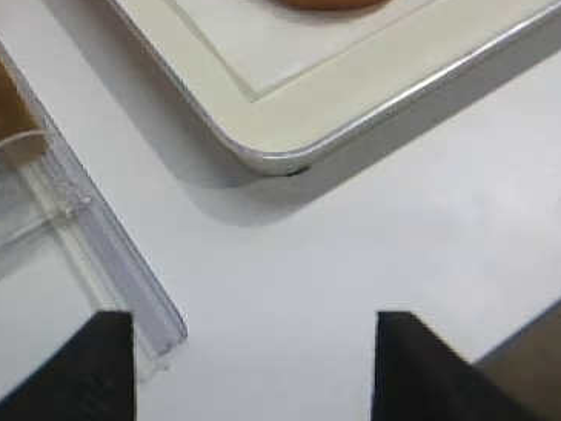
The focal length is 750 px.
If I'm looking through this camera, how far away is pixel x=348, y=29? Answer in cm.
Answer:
37cm
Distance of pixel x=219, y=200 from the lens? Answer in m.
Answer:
0.32m
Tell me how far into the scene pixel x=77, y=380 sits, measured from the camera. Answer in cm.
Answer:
9cm
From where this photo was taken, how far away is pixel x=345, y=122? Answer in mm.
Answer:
338mm
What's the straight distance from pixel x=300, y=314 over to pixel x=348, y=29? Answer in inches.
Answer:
6in
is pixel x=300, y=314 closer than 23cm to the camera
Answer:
no
